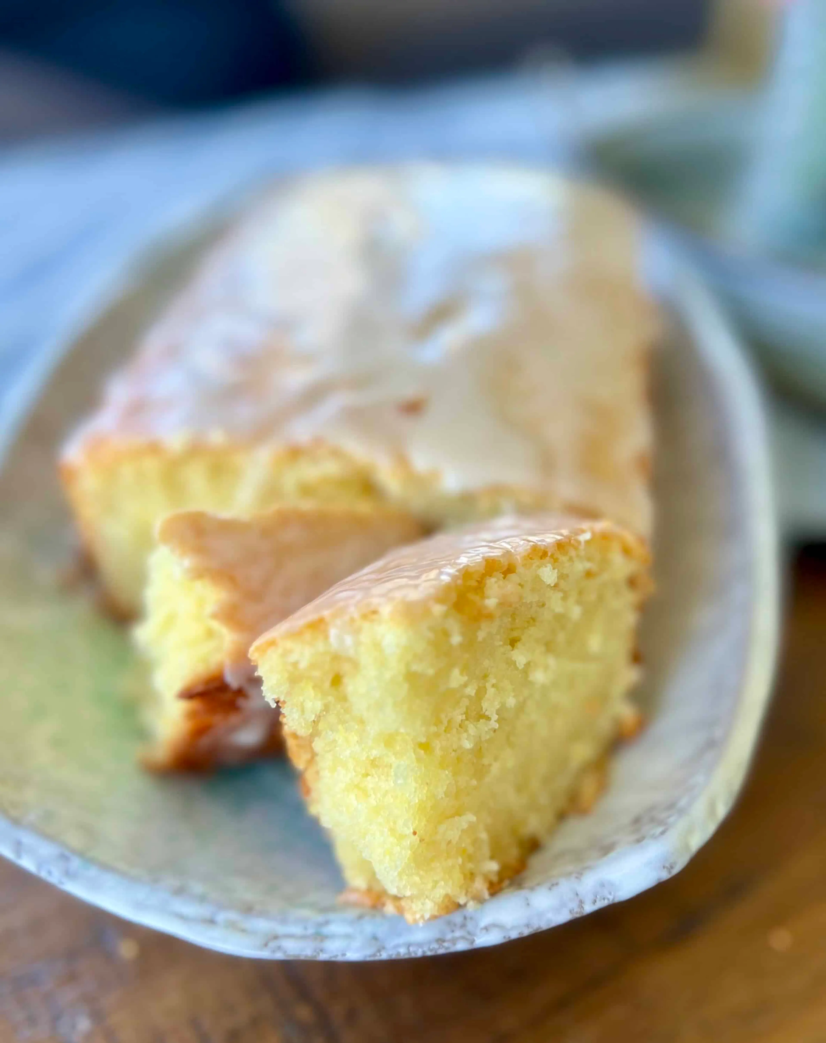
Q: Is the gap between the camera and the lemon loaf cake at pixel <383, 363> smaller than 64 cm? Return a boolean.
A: True
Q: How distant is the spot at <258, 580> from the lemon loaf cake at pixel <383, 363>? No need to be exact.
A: Around 6 cm.
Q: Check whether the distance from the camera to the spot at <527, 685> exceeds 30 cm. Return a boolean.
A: False
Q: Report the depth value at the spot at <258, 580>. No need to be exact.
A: Around 22 cm.
